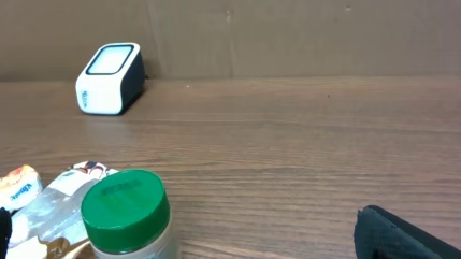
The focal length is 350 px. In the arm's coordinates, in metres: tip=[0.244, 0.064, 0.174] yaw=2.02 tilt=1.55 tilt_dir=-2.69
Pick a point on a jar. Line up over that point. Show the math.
Jar: at (126, 210)
Spot straight below the gripper: below the image
Error right in the image ≈ -0.063 m
Error up in the image ≈ 0.122 m
Image right, in the arm's axes = (cos(yaw), sin(yaw)) = (cos(2.02), sin(2.02)) = (-0.434, 0.901)
Image up, in the arm's axes = (-sin(yaw), cos(yaw)) = (-0.901, -0.434)
Move = error right × image right + error up × image up = -0.063 × (-0.434, 0.901) + 0.122 × (-0.901, -0.434) = (-0.083, -0.110) m
Goal = tip + move = (0.244, 0.064) + (-0.083, -0.110) = (0.161, -0.046) m
Distance to move = √((-0.083)² + (-0.110)²) = 0.138 m
Lined up to begin with (within 0.02 m)? 0.138 ≥ 0.02, so no
